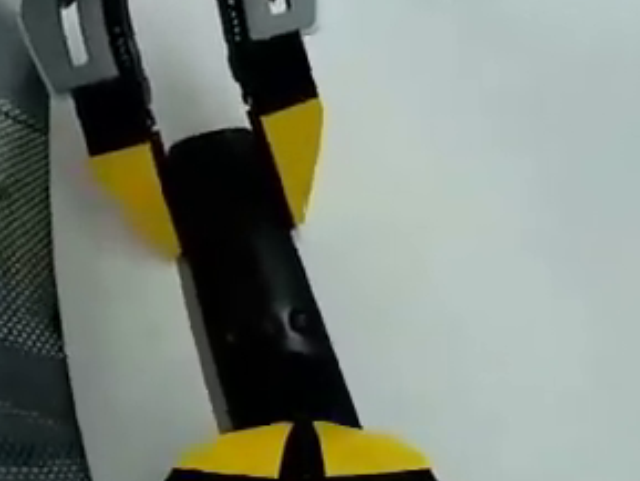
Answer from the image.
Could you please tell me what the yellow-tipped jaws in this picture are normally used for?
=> They are normally used for gripping and holding objects.
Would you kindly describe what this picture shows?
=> Black and yellow gripper jaws are on either side of a long black object above a plain white surface, with dark mesh-like material along the left edge.
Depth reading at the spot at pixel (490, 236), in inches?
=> 7.0 inches
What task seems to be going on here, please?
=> Gripping or handling a black object
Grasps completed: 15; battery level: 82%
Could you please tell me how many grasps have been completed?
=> 15 grasps
